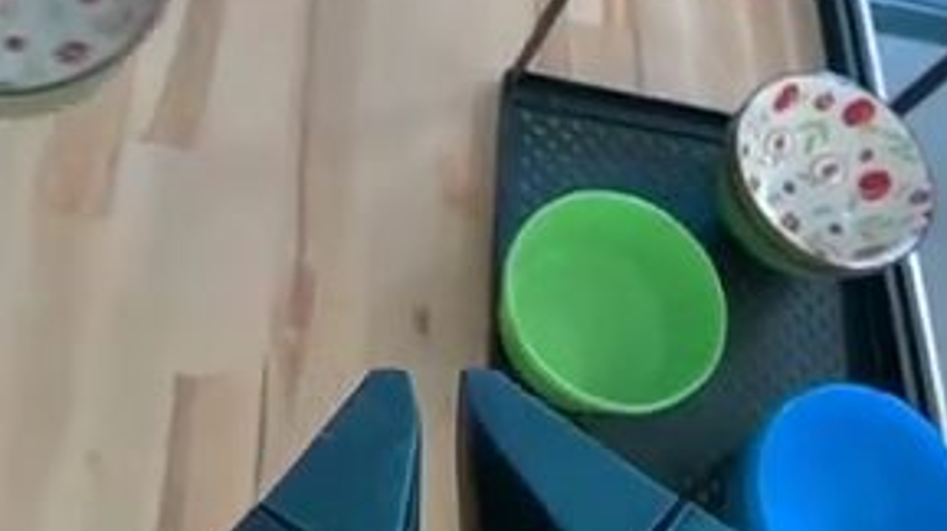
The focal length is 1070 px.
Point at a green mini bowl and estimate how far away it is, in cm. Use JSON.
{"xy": [614, 303], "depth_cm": 59.5}
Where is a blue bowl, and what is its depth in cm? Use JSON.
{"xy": [847, 493], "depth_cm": 56.6}
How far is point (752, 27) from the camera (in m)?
0.72
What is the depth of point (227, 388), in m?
0.54
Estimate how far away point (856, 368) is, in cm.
62.0
